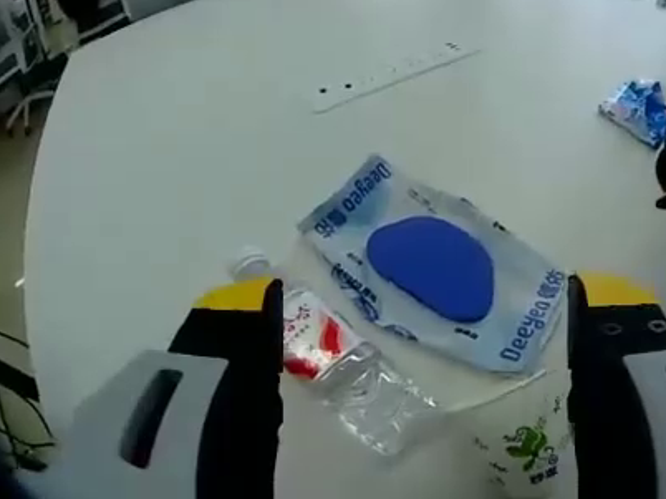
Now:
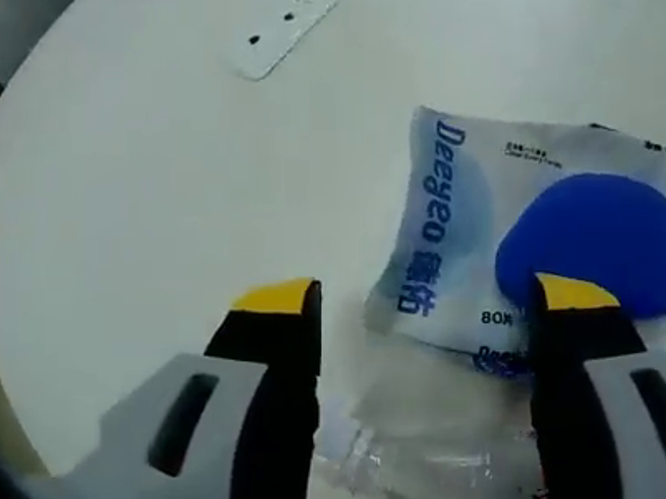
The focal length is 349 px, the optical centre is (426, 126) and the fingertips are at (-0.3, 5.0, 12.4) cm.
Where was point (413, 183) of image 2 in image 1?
[350, 179]
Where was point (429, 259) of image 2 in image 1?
[340, 216]
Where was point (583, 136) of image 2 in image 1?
[455, 204]
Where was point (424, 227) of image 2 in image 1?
[345, 200]
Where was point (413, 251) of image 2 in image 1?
[333, 208]
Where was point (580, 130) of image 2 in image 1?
[455, 199]
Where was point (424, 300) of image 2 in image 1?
[328, 232]
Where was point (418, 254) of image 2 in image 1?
[335, 210]
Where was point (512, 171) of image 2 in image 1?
[405, 203]
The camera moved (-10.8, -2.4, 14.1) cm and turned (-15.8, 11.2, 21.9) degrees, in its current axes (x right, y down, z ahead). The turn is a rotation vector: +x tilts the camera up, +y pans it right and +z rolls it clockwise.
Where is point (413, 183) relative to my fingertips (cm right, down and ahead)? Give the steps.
Match in image 1: (350, 179)
Lens distortion: small
With the camera's turn undone = (350, 179) rotated by (15.8, -11.2, -21.9) degrees = (286, 124)
Parallax in x = 286 − 413 = -127 px
Pixels from centre = 286 − 426 = -140 px
Depth = (focal length × move right − pixels from centre × move ahead) ÷ parallax = (349 × (-10.8) − (-140) × 14.1) ÷ (-127) = (-3769.2 − (-1974)) ÷ (-127) = -1795.2 ÷ (-127) = 14.1 cm
Right of the camera = (x − centre x) × depth ÷ focal length = (413 − 426) × 14.1 ÷ 349 = -0.5 cm
Down from the camera = (y − centre y) × depth ÷ focal length = (183 − 126) × 14.1 ÷ 349 = 2.3 cm
From the fingertips = (right, down, depth) − fingertips = (-0.5, 2.3, 14.1) − (-0.3, 5.0, 12.4) = (-0.2, -2.7, 1.7) cm
Between the fingers? no
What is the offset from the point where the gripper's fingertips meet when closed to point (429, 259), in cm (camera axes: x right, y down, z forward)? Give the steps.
Match in image 1: (340, 216)
Lens distortion: small
With the camera's turn undone = (340, 216) rotated by (15.8, -11.2, -21.9) degrees = (293, 161)
Parallax in x = 293 − 429 = -136 px
Pixels from centre = 293 − 426 = -133 px
Depth = (focal length × move right − pixels from centre × move ahead) ÷ parallax = (349 × (-10.8) − (-133) × 14.1) ÷ (-136) = (-3769.2 − (-1875.3)) ÷ (-136) = -1893.9 ÷ (-136) = 13.9 cm
Right of the camera ≈ 0.1 cm
Down from the camera ≈ 5.6 cm
From the fingertips = (right, down, depth) − fingertips = (0.1, 5.6, 13.9) − (-0.3, 5.0, 12.4) = (0.4, 0.6, 1.5) cm
Between the fingers? maybe
